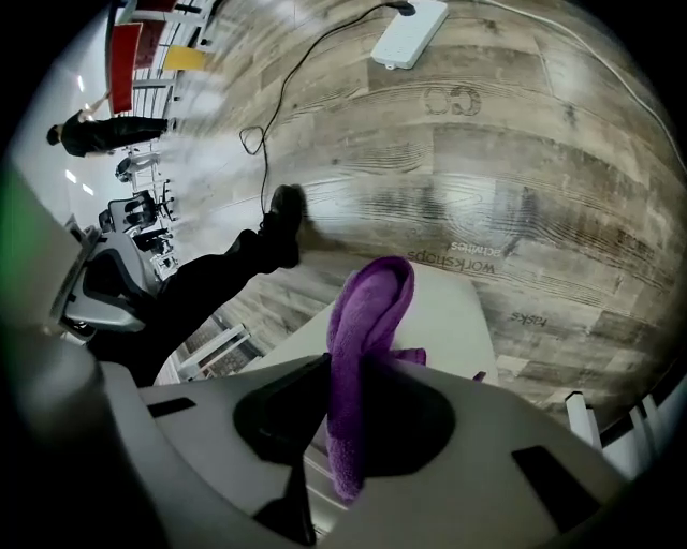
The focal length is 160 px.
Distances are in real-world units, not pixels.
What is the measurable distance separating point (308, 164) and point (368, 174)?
0.182m

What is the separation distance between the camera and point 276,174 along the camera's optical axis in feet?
1.500

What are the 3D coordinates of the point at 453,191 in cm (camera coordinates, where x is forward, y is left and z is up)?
(25.4, -20.2, 16.0)

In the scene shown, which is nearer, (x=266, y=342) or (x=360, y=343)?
(x=360, y=343)

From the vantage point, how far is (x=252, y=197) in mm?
566

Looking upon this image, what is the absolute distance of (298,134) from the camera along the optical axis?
14.13 inches

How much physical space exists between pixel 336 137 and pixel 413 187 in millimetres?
222

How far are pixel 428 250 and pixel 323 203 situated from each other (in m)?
0.292

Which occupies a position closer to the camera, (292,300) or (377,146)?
(377,146)

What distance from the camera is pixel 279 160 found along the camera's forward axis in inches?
16.86

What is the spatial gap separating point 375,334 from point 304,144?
1.630ft

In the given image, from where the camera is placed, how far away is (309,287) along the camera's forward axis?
0.591 m

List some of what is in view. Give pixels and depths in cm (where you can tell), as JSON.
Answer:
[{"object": "cloth", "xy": [365, 311], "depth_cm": 10.1}, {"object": "white lid", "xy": [457, 311]}]

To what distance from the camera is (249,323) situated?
1236 mm

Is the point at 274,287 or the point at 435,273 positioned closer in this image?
the point at 435,273

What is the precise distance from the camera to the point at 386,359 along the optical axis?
8.6 cm

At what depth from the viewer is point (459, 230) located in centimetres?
27.5

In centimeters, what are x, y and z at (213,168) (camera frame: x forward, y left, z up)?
(66.7, 75.6, 61.0)
